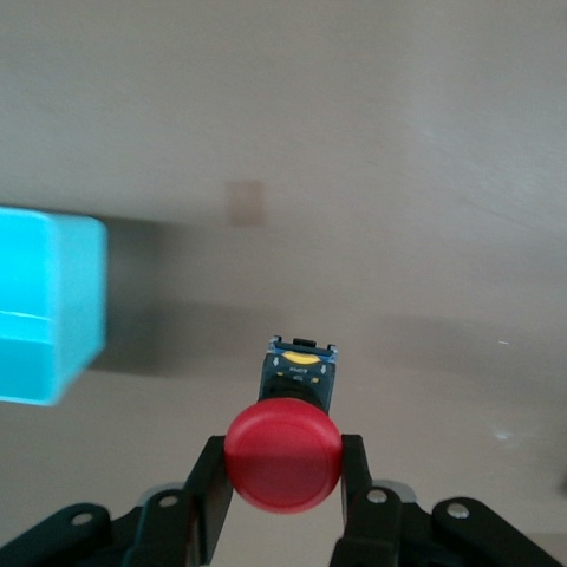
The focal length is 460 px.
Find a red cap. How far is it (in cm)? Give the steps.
Location: (282, 445)
Endpoints: (283, 398), (283, 513)
Size in the image = 513 - 398 = 115 px
Real size: about 3.6 cm
Depth = focal length * real size / size in the image = 460 * 3.6 / 115 = 14.4 cm
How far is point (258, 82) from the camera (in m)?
0.286
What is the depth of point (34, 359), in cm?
29.9
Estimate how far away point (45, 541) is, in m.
0.099
